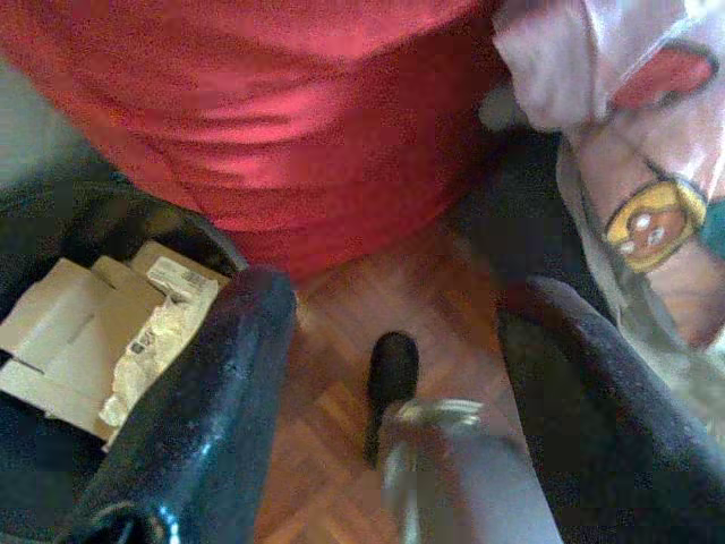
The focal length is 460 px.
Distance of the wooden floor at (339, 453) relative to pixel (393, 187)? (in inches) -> I get 15.1in.
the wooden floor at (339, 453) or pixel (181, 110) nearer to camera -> That would be pixel (181, 110).
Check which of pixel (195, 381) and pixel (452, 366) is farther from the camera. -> pixel (452, 366)
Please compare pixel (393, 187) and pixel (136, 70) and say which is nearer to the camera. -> That would be pixel (136, 70).
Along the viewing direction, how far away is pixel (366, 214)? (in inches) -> 21.1in, roughly.
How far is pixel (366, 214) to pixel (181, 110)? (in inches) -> That's roughly 11.9in.
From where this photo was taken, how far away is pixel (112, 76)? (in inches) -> It's about 9.0in away.
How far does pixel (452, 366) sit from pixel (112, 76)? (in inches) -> roughly 22.6in
